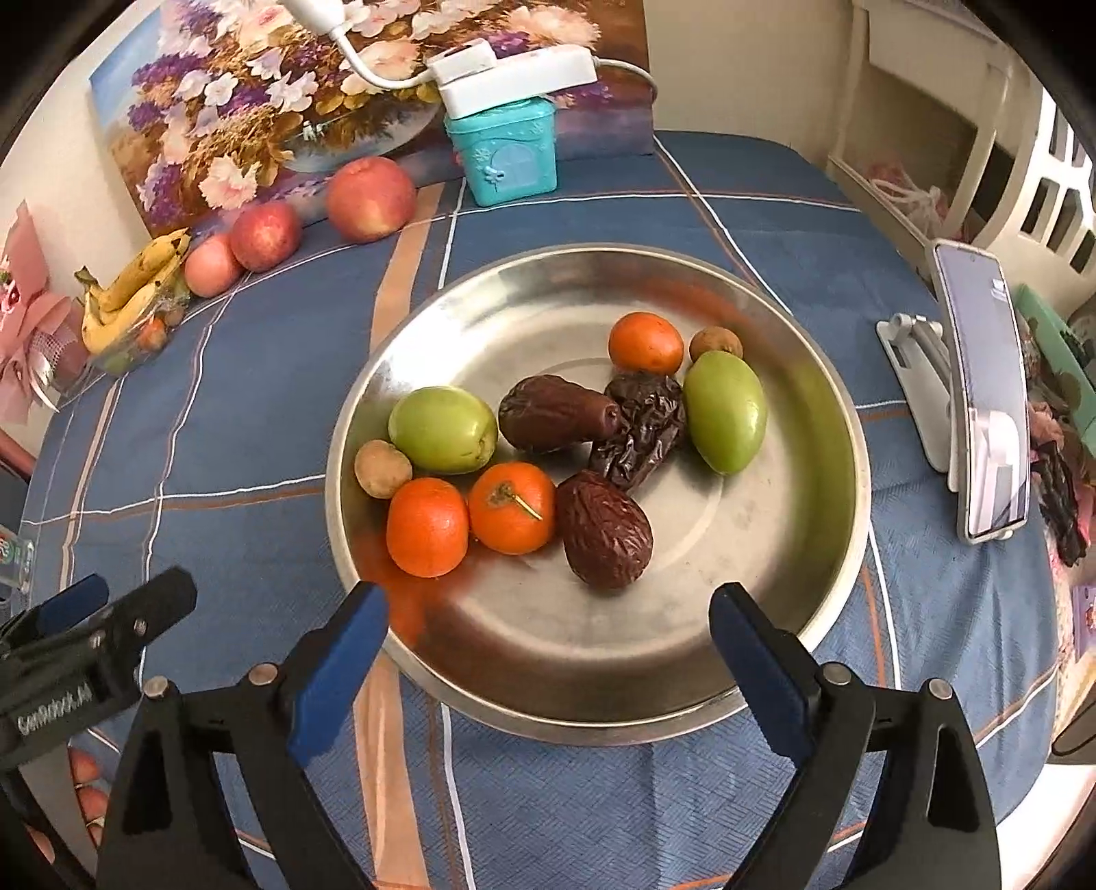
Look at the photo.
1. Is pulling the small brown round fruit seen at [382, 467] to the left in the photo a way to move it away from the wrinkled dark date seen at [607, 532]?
yes
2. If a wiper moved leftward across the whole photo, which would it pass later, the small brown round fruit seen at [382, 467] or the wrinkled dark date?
the small brown round fruit
